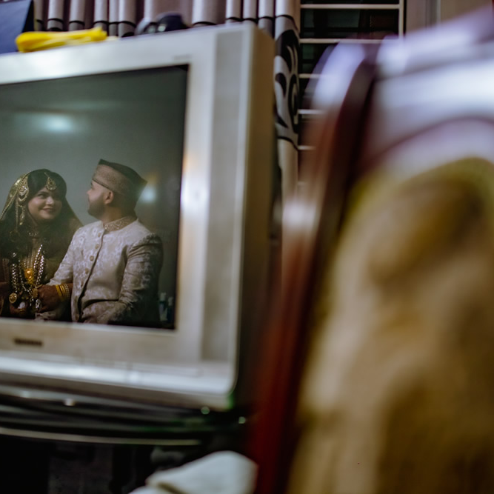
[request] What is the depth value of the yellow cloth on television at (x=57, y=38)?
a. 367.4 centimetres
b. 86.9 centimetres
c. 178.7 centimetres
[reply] b. 86.9 centimetres
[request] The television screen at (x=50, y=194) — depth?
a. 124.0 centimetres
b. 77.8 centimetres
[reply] b. 77.8 centimetres
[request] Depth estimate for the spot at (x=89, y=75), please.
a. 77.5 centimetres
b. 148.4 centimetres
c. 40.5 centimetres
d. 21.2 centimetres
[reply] a. 77.5 centimetres
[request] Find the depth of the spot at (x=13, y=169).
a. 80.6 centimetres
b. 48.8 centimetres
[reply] a. 80.6 centimetres
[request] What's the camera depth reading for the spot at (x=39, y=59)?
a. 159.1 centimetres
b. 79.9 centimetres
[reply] b. 79.9 centimetres
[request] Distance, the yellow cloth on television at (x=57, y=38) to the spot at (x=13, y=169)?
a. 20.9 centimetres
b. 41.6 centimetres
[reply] a. 20.9 centimetres
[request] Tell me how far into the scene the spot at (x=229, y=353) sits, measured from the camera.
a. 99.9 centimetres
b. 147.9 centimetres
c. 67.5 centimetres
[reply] c. 67.5 centimetres
